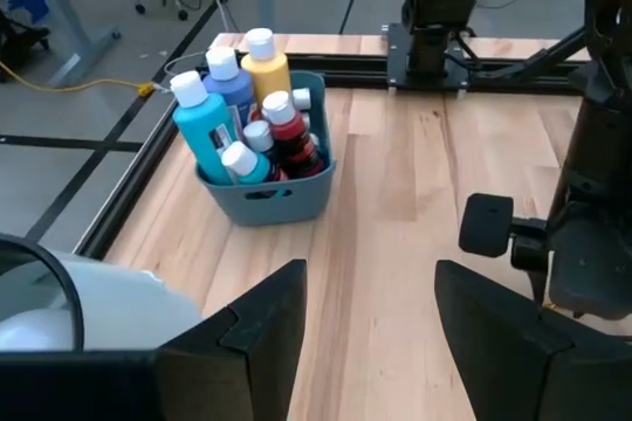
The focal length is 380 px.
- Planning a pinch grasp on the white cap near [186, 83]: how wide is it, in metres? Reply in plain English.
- The physical width of the white cap near [186, 83] comes out to 0.026 m.
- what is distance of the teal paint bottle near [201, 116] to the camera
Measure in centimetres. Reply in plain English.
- Measured from the camera, the teal paint bottle near [201, 116] is 33.9 cm away.
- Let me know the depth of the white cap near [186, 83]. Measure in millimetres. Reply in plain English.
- The distance between the lens and the white cap near [186, 83] is 333 mm.
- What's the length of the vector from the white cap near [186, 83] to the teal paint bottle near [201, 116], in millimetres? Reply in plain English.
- A string stretched from the white cap near [186, 83] to the teal paint bottle near [201, 116] would measure 31 mm.
